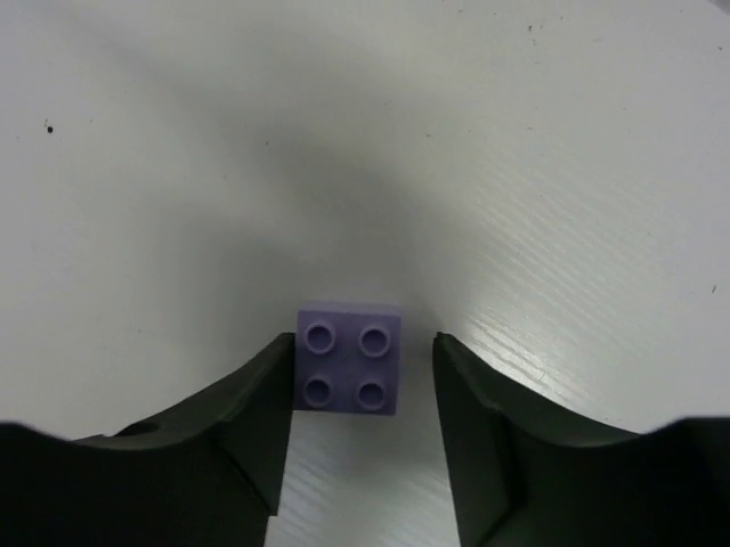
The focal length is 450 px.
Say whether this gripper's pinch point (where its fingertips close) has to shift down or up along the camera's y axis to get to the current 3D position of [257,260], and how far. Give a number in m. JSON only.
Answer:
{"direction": "up", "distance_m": 0.028}

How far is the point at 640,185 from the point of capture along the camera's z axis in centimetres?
14.5

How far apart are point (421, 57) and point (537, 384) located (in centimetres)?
11.4

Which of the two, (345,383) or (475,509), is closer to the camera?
(475,509)

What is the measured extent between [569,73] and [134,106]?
0.464 feet

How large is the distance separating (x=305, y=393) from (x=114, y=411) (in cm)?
7.2

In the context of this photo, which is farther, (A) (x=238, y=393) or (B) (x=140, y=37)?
(B) (x=140, y=37)

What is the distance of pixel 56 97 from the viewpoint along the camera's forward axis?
0.14m

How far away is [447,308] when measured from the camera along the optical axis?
0.15 m

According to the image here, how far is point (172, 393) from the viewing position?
0.15 m

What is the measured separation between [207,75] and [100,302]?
0.08 metres

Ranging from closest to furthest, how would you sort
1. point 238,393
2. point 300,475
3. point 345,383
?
point 238,393 < point 345,383 < point 300,475

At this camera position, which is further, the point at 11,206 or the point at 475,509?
the point at 11,206

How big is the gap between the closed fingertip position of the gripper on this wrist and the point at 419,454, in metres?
0.04

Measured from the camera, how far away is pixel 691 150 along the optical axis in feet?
0.47

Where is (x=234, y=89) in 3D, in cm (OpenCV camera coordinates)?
(-4.5, -6.1, 14.4)

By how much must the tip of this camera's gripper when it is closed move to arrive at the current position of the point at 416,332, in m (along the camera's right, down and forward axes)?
(0.017, -0.004, 0.001)

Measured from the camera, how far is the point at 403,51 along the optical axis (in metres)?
0.14

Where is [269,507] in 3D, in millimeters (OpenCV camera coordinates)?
(-25, 56, 109)

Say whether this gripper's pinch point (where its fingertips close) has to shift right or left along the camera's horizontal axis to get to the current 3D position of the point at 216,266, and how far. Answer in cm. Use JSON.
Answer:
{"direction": "left", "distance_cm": 4.9}

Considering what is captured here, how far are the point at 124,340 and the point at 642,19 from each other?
0.653 ft

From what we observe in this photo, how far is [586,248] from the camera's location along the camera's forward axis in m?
0.15

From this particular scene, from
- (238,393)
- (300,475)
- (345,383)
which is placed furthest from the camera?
(300,475)

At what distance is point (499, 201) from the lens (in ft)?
0.48

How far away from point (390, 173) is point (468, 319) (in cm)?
5.4

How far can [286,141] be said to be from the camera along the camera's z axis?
145 mm

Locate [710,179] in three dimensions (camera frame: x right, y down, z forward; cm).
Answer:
(11.0, -3.3, 14.5)
